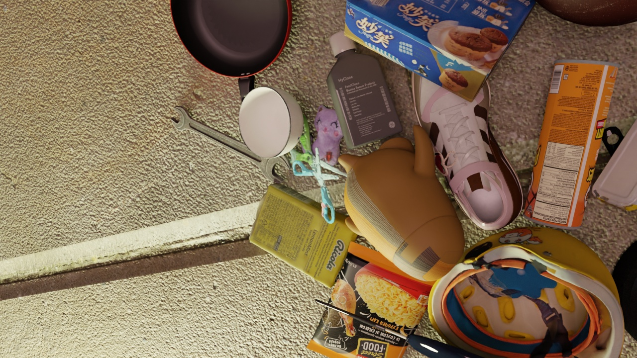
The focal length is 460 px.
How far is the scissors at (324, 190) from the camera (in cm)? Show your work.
Opposite edges: (290, 152), (335, 220)
Actual size across the line of sight ≈ 13.0 cm
Size in pixels = sqrt((335 - 290)^2 + (220 - 152)^2) = 82 px
Depth = focal length * actual size / size in pixels = 460 * 13.0 / 82 = 72.9 cm
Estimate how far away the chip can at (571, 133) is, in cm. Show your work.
Opposite edges: (589, 61), (549, 226)
Actual size across the line of sight ≈ 22.9 cm
Size in pixels = sqrt((589 - 549)^2 + (226 - 61)^2) = 170 px
Depth = focal length * actual size / size in pixels = 460 * 22.9 / 170 = 62.0 cm
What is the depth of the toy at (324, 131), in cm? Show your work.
Opposite edges: (331, 108), (324, 161)
Actual size across the line of sight ≈ 8.9 cm
Size in pixels = sqrt((331 - 324)^2 + (161 - 108)^2) = 53 px
Depth = focal length * actual size / size in pixels = 460 * 8.9 / 53 = 77.2 cm
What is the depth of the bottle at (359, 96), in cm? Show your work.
Opposite edges: (341, 31), (376, 141)
Actual size across the line of sight ≈ 17.8 cm
Size in pixels = sqrt((376 - 341)^2 + (141 - 31)^2) = 115 px
Depth = focal length * actual size / size in pixels = 460 * 17.8 / 115 = 71.2 cm
